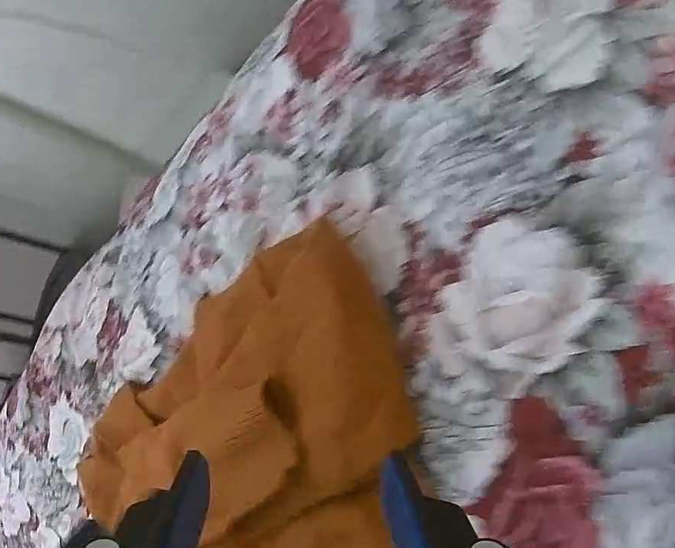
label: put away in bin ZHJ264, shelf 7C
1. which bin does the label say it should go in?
bin ZHJ264
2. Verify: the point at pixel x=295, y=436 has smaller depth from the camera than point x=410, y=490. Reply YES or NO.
NO
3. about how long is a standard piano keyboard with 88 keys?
it's about 1.2 metres long, or roughly 4 feet.
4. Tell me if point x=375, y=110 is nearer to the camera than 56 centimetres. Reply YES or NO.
YES
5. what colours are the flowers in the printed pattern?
they're mostly white, pale pink and deeper red or pink.
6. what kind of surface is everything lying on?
a flower-patterned fabric, like bedding
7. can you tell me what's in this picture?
a folded orange-brown cloth or garment lies on a floral fabric, with the dark tips of a gripper at the bottom edge.
